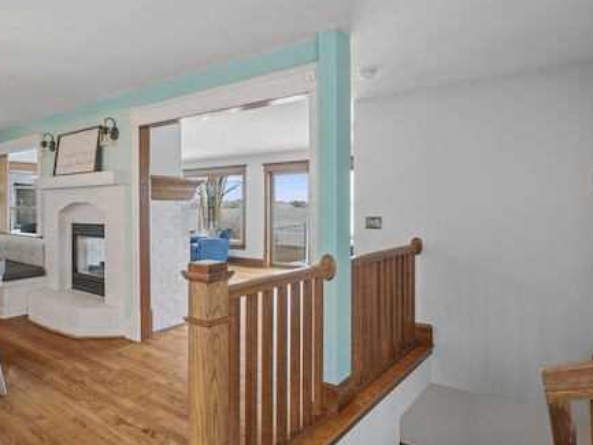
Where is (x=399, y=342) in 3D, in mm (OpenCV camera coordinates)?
(774, 927, 3405)

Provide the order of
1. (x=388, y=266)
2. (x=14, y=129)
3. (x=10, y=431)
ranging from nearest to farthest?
(x=10, y=431)
(x=388, y=266)
(x=14, y=129)

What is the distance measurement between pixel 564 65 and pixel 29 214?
6.50 m

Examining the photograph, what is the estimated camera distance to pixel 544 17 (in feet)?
8.08

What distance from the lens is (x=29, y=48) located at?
8.47 ft

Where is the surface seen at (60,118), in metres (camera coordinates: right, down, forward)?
(-2.60, -1.15, 4.40)

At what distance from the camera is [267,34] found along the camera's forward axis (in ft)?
8.23

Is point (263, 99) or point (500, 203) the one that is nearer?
point (263, 99)

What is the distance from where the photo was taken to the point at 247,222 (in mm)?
8659

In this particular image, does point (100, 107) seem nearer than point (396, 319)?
No

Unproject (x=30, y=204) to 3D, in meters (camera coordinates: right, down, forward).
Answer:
(-4.16, -0.28, 6.22)

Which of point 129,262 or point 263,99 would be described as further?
point 129,262

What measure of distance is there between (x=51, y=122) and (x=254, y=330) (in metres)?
4.01

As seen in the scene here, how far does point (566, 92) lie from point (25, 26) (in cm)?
358

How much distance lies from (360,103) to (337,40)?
1.67 m

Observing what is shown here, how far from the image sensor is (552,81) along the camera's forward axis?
3265 mm

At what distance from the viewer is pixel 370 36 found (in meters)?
2.61

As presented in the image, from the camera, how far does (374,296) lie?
9.73 ft

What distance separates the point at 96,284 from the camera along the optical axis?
4.30m

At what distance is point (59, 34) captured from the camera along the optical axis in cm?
240

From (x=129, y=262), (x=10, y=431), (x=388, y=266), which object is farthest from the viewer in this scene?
(x=129, y=262)

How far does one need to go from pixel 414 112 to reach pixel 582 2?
1.58 meters

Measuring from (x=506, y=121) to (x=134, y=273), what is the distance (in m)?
3.34
